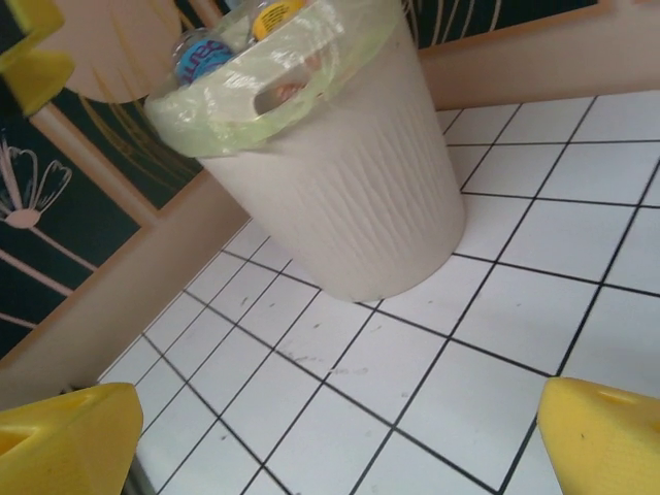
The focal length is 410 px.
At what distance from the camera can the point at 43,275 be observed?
2.168 feet

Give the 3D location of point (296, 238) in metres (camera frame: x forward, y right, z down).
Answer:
(0.407, -0.033, -0.013)

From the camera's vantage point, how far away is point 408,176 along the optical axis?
38.6 cm

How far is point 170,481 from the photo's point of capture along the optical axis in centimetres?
44.5

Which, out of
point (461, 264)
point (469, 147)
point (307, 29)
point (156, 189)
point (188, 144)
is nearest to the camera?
point (307, 29)

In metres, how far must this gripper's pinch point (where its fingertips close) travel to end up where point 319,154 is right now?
0.264

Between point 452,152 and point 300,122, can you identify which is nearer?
point 300,122

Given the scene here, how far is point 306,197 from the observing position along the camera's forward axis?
361 millimetres

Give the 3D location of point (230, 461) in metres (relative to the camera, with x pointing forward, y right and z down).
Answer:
(0.423, -0.104, 0.219)

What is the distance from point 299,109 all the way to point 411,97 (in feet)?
0.385

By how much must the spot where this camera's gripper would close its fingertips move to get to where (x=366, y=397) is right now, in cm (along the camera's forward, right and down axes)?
(30.2, 3.4, 10.7)

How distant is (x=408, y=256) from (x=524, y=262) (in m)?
0.116

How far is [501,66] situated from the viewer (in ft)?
1.939

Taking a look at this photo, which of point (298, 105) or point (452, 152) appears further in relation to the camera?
point (452, 152)

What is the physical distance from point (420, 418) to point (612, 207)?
0.927ft

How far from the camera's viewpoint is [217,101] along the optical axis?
0.958 feet

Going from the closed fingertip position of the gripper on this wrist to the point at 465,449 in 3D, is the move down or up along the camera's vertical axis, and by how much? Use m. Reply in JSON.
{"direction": "down", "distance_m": 0.121}

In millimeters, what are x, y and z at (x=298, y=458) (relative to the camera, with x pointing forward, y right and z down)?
(387, -30, 197)

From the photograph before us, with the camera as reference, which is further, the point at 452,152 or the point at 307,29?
the point at 452,152

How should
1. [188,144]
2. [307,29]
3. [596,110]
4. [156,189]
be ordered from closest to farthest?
[307,29] → [188,144] → [596,110] → [156,189]

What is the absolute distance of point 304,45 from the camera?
278 millimetres

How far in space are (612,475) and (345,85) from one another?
11.38 inches

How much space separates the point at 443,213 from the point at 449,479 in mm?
252

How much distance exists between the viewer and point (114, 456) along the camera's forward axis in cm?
8.4

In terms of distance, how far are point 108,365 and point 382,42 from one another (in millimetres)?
728

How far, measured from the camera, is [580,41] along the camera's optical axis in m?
0.506

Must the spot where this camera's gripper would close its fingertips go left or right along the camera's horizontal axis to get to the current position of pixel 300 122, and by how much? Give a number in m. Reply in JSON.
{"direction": "left", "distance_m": 0.024}
